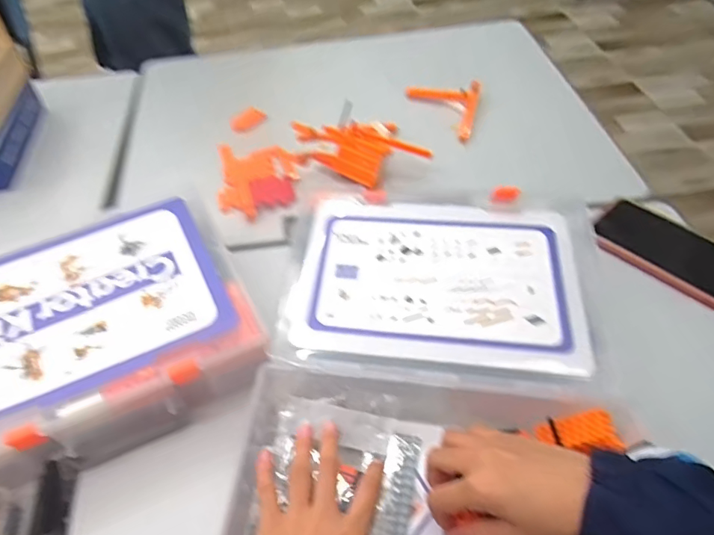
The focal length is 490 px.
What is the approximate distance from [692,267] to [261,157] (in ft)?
1.754

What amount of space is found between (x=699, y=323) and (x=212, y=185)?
586 mm

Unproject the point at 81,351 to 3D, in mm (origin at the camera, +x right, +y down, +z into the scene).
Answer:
(-246, 75, 403)

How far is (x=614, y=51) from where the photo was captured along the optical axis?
241.5 cm

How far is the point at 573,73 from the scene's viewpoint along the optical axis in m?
2.119

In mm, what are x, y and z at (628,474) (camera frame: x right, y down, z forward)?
(169, 132, 316)

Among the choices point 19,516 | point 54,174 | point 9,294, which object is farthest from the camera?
point 54,174

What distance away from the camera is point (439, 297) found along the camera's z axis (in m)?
0.482

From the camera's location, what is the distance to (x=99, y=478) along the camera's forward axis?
0.398 m

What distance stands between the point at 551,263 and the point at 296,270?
0.832 feet

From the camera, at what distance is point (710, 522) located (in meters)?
0.300

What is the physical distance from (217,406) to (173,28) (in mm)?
878

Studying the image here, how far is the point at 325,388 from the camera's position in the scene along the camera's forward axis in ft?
1.369

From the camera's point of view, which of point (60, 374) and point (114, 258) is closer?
point (60, 374)

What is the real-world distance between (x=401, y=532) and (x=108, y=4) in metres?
1.055

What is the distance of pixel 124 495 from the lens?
0.396 meters

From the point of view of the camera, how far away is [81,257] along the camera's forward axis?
471 mm

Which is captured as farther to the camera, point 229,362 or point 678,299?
point 678,299

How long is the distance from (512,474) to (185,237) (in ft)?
1.203

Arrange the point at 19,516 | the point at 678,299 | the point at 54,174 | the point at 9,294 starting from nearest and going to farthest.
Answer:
the point at 19,516 < the point at 9,294 < the point at 678,299 < the point at 54,174

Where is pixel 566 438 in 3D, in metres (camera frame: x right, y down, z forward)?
(0.169, 0.142, 0.409)

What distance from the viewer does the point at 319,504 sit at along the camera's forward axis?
0.327 metres

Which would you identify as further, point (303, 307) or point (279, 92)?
point (279, 92)
